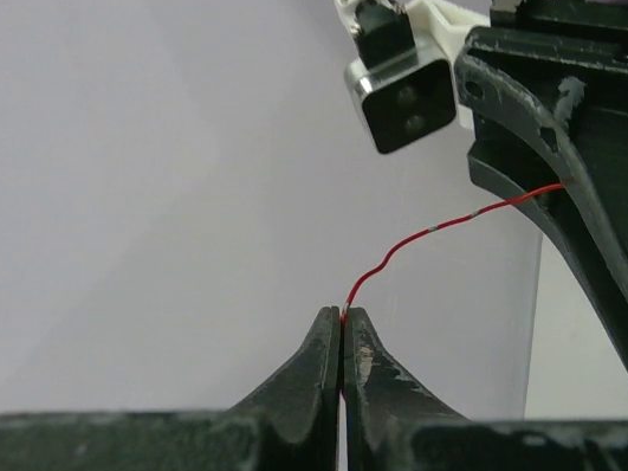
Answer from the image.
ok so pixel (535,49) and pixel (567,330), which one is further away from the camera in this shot pixel (567,330)
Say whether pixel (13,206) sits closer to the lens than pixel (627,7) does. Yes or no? no
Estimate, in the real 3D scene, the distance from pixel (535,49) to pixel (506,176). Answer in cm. 5.3
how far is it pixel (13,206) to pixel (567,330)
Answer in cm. 73.5
